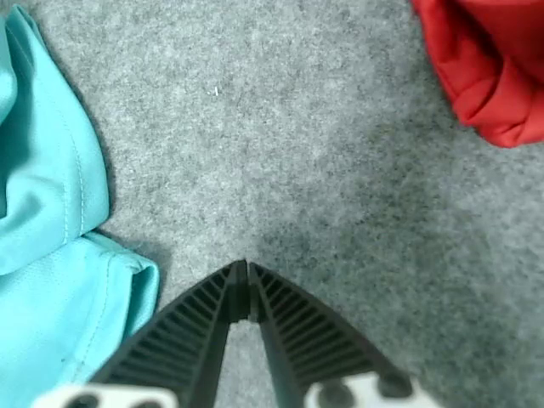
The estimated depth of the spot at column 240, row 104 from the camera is 158 mm.
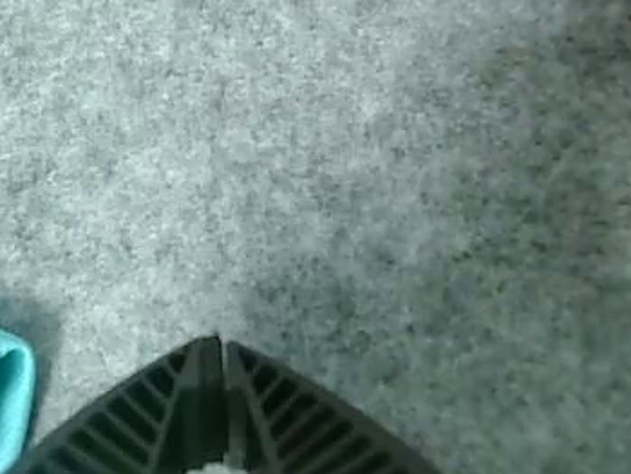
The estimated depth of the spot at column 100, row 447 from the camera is 98 mm.
